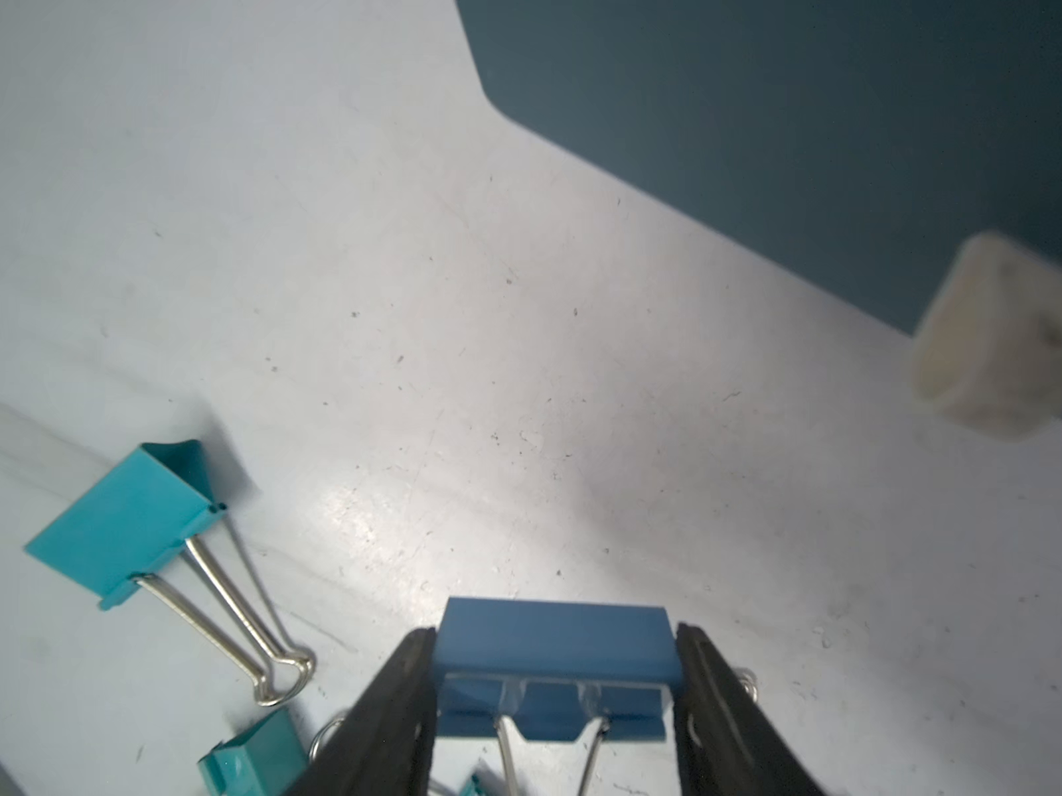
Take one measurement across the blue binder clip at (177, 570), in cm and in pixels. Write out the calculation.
Real span ≈ 9.5 cm
Opposite edges: (98, 481), (290, 697)
Span in pixels = √((290 - 98)² + (697 - 481)²) = 289 px
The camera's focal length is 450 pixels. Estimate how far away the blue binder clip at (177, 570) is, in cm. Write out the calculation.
Distance = focal length · real span / span in pixels = 450 · 9.5 / 289 = 14.8 cm
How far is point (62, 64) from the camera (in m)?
0.17
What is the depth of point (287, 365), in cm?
16.7
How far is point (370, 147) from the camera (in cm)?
17.1
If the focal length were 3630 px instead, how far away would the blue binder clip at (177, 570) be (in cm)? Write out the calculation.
Distance = focal length · real span / span in pixels = 3630 · 9.5 / 289 = 119.3 cm
